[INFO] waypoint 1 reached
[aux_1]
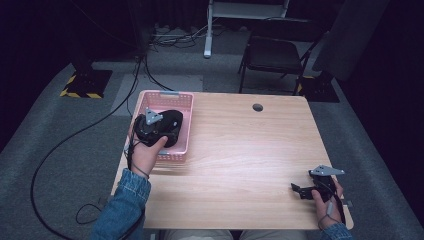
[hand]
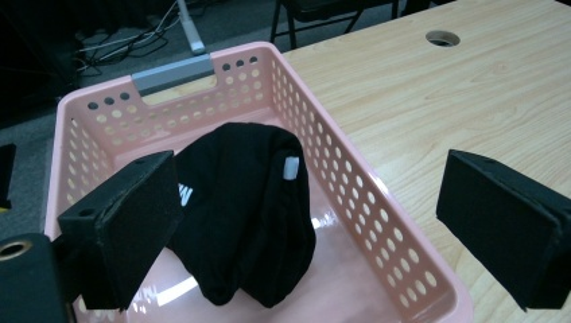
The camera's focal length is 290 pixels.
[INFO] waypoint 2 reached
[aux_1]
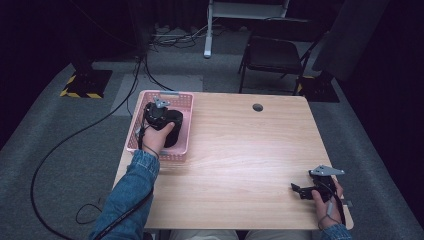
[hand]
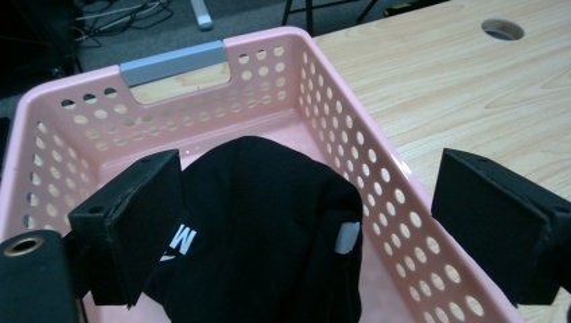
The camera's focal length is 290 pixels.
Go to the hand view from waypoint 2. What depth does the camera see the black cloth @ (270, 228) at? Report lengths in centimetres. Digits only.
12.6

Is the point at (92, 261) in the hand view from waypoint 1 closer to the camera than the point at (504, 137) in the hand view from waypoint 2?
Yep.

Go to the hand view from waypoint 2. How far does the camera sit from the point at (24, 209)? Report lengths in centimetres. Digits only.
16.3

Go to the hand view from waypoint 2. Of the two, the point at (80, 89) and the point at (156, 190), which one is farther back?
point at (80, 89)

